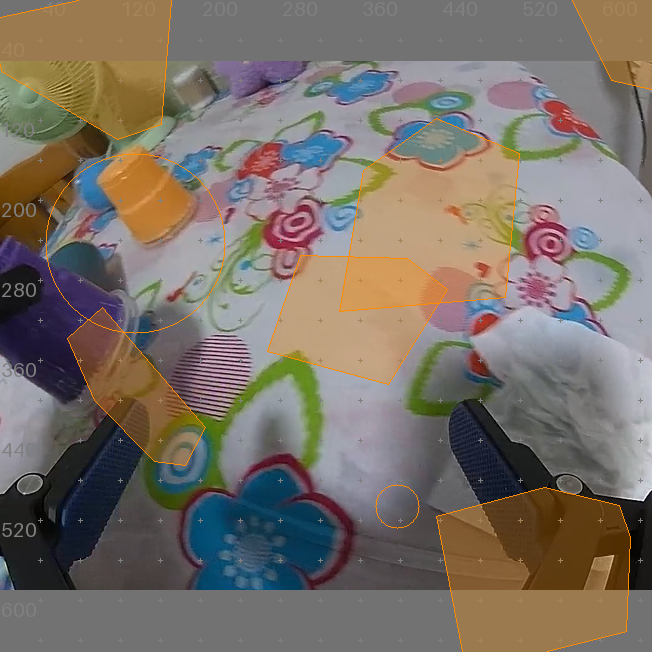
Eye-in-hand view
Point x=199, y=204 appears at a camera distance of 34 cm.
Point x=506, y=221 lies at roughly 20 cm from the camera.
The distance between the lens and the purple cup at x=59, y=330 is 15 cm.
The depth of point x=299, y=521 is 15 cm.
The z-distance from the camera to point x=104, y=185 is 28 cm.
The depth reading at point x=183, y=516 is 17 cm.
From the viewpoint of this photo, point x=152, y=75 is 55 cm away.
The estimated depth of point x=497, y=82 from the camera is 29 cm.
